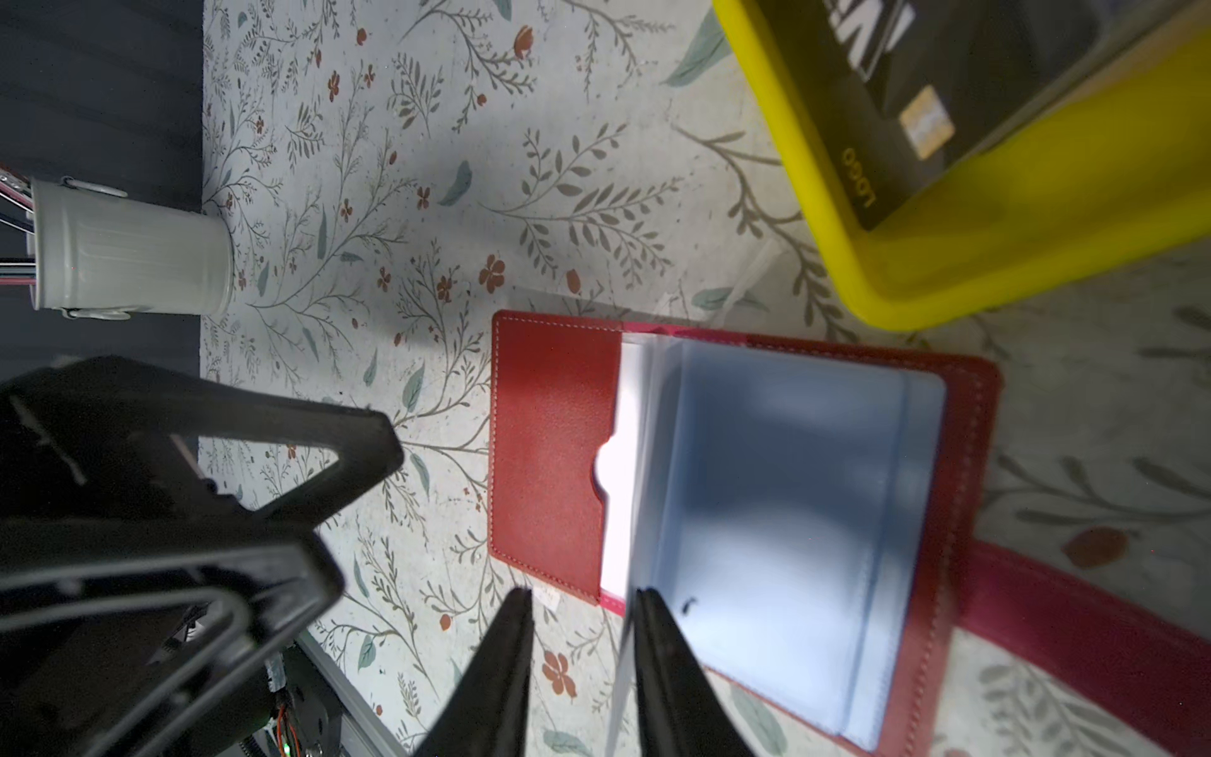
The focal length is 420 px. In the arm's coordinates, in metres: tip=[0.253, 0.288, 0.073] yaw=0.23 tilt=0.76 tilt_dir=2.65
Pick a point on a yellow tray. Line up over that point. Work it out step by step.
Yellow tray: pixel (1091, 193)
Spot straight below the gripper: (686, 539)
Offset right in the image: about 0.089 m
Offset up in the image: about 0.087 m
Image right, in the arm's axes = (cos(yaw), sin(yaw)) = (cos(0.23), sin(0.23)) = (0.974, 0.228)
Image up, in the arm's axes = (-sin(yaw), cos(yaw)) = (-0.228, 0.974)
Move = offset right * image right + offset up * image up = 0.089 * (0.974, 0.228) + 0.087 * (-0.228, 0.974) = (0.067, 0.105) m
Target = tip + move = (0.253, 0.288) + (0.067, 0.105) = (0.320, 0.393) m
Length of the move = sqrt(0.067^2 + 0.105^2) = 0.125 m
Lined up before moving (within 0.02 m)? 0.125 >= 0.02, so no
